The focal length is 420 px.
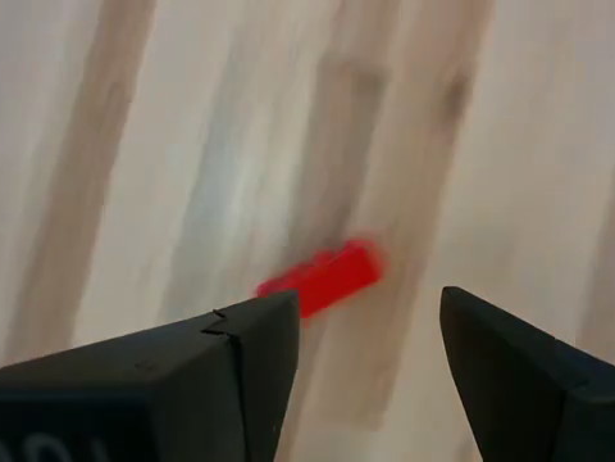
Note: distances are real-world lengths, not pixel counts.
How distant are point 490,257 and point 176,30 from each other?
21.5cm

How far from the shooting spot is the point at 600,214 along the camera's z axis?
22.0 centimetres

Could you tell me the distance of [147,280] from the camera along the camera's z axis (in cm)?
23.5

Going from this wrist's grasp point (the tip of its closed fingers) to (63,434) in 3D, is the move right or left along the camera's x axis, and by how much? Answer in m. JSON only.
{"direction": "left", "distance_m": 0.038}

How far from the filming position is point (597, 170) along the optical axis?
0.220 m

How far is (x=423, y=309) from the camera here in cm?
22.6

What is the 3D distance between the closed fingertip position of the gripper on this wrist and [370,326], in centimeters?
12.5

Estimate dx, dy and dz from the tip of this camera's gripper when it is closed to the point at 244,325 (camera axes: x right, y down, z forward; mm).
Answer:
(-29, -2, -27)

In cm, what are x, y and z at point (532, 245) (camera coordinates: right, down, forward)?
(12.5, 0.8, 22.2)

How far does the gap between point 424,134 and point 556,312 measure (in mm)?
123

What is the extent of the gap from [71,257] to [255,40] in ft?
0.519

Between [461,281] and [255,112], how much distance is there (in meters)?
0.148

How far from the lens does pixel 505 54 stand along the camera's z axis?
224 mm

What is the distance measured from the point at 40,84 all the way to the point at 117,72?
0.143ft

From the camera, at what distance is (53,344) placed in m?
0.238

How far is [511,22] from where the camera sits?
223 millimetres

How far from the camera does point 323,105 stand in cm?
23.0

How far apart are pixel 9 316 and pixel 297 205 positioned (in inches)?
6.79

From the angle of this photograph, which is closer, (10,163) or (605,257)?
(605,257)

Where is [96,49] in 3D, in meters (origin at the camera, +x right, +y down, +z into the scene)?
(-0.117, -0.101, 0.238)

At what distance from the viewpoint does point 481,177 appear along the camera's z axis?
0.735ft

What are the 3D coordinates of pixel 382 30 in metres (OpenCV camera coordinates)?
(0.042, -0.111, 0.228)

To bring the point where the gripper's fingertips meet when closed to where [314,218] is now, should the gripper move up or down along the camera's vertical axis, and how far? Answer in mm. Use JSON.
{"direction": "up", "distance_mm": 27}
